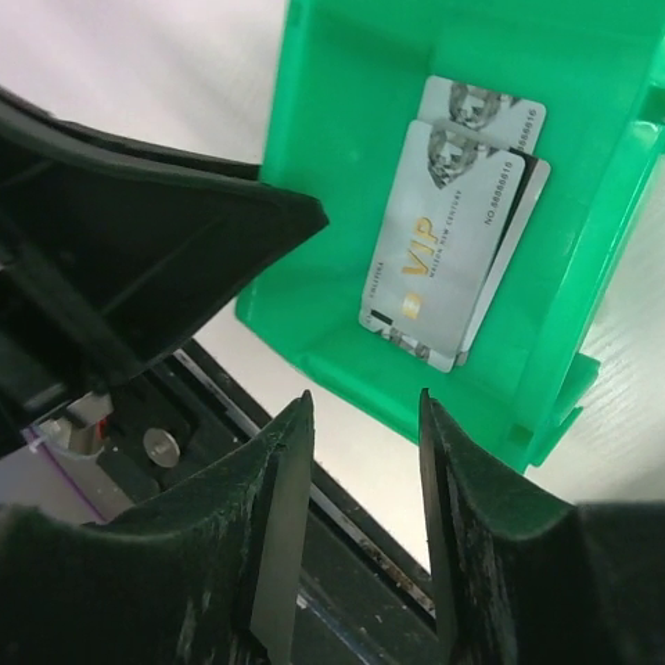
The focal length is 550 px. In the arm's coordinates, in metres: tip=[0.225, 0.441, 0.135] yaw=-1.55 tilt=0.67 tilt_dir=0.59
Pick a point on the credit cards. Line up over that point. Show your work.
Credit cards: at (455, 241)
Where the gripper would land: (476, 301)
Gap right in the image ≈ -0.010 m
Gap up in the image ≈ 0.027 m
Image right, in the arm's axes = (cos(yaw), sin(yaw)) = (cos(-1.55), sin(-1.55)) = (0.021, -1.000)
Image up, in the arm's axes = (-sin(yaw), cos(yaw)) = (1.000, 0.021)
Move = gap right × image right + gap up × image up = -0.010 × (0.021, -1.000) + 0.027 × (1.000, 0.021) = (0.027, 0.011) m
Target = tip + move = (0.225, 0.441) + (0.027, 0.011) = (0.252, 0.452) m
Distance to move = √(0.027² + 0.011²) = 0.029 m
Lined up already (within 0.02 m)? 0.029 ≥ 0.02, so no
